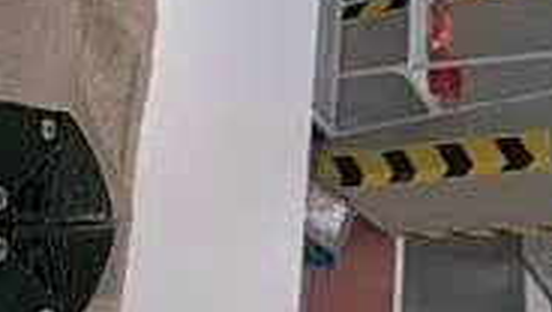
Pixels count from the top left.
far object the spot at x=202, y=262 vs the spot at x=514, y=88	spot at x=514, y=88
the spot at x=259, y=85 range from camera (metres)	0.42
the spot at x=400, y=55 z-depth (metres)	2.30
the spot at x=505, y=76 depth value (metres)	2.08
lens-to-spot at x=1, y=13 distance (metres)	0.26
the spot at x=373, y=175 depth (metres)	2.23
